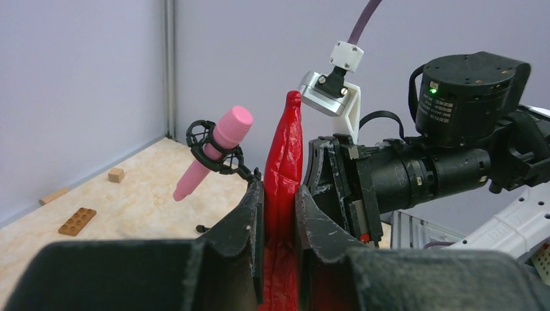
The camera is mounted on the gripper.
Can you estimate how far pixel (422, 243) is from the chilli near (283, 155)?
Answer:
It's about 68.2cm.
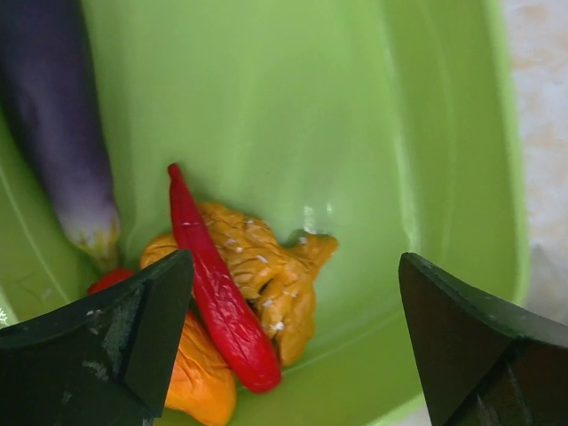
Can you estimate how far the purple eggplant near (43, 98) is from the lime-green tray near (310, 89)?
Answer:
It's about 15.7cm.
